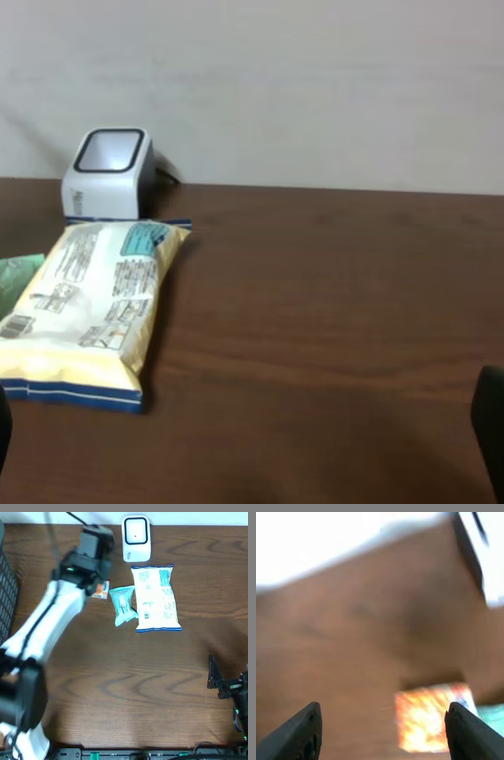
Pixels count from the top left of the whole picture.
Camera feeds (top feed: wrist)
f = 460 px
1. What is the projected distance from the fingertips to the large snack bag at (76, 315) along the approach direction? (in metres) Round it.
0.21 metres
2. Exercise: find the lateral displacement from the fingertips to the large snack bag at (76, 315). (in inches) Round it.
left by 5 inches
